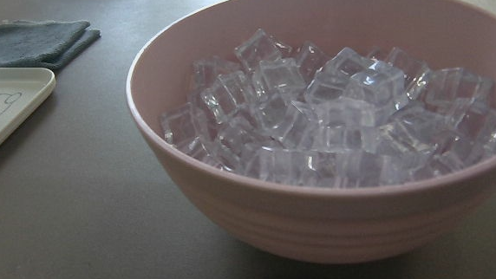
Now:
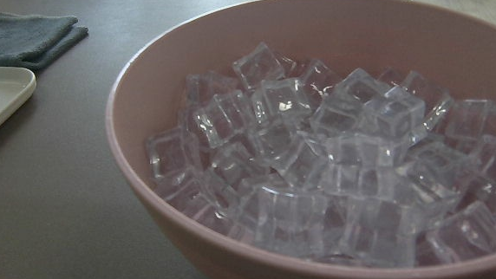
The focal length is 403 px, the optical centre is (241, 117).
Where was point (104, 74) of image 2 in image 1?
[117, 70]
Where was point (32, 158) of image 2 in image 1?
[56, 146]
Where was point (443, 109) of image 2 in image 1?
[424, 81]
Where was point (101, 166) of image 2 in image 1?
[119, 150]
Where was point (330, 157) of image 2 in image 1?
[321, 121]
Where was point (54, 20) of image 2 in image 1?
[68, 24]
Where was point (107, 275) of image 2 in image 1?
[131, 240]
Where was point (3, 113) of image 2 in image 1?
[28, 108]
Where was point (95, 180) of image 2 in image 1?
[115, 162]
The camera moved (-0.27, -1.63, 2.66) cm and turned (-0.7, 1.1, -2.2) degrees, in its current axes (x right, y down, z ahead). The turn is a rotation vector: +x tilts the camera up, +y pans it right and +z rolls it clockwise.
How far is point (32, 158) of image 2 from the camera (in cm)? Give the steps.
Match in image 1: (56, 146)
Lens distortion: small
Without the rotation = (56, 146) rotated by (0.7, -1.1, 2.2) degrees = (46, 134)
Shift in y = 134 − 158 = -24 px
Pixels from centre = 134 − 117 = 17 px
Depth = (focal length × move down − pixels from centre × move ahead) ÷ shift = (403 × (-1.63) − 17 × 2.66) ÷ (-24) = (-656.89 − 45.22) ÷ (-24) = -702.11 ÷ (-24) = 29.3 cm
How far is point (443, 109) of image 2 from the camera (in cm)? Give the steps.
Match in image 1: (424, 81)
Lens distortion: small
Without the rotation = (424, 81) rotated by (0.7, -1.1, 2.2) degrees = (416, 83)
Shift in x = 416 − 443 = -27 px
Pixels from centre = 416 − 241 = 175 px
Depth = (focal length × move right − pixels from centre × move ahead) ÷ shift = (403 × (-0.27) − 175 × 2.66) ÷ (-27) = (-108.81 − 465.5) ÷ (-27) = -574.31 ÷ (-27) = 21.3 cm
